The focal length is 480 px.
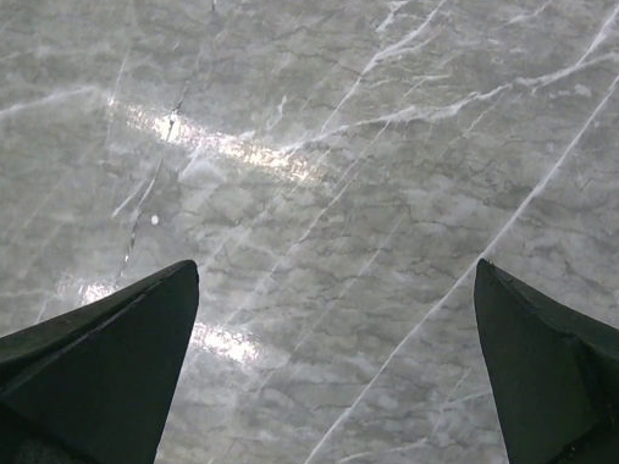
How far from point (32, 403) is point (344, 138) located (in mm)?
193

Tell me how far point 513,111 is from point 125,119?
0.666ft

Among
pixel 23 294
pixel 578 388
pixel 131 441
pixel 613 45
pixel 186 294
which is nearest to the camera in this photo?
pixel 578 388

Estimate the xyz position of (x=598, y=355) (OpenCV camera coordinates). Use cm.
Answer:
(4.7, 2.0, 7.5)

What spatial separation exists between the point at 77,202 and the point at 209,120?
0.270 feet

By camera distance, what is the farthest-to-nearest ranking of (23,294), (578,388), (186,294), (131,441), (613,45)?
(23,294), (613,45), (186,294), (131,441), (578,388)

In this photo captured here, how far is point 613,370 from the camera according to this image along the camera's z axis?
0.222 ft

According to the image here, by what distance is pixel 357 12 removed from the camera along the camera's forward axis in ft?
0.81

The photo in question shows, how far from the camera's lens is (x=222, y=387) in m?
0.25

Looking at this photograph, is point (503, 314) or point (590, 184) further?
point (590, 184)

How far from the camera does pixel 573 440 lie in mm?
80

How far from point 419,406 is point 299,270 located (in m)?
0.09

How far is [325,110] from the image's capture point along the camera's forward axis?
247 millimetres

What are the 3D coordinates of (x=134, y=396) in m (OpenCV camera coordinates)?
(-0.039, 0.037, 0.113)

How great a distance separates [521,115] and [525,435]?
17.9cm

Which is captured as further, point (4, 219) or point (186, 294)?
point (4, 219)

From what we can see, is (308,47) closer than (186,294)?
No

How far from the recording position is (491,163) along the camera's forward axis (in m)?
0.24

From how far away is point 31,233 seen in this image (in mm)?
266

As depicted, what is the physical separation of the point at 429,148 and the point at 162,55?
0.15 meters

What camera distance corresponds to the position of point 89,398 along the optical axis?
0.310 ft

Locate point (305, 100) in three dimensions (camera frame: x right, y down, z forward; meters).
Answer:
(-0.002, -0.068, 0.248)

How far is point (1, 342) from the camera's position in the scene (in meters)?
0.09
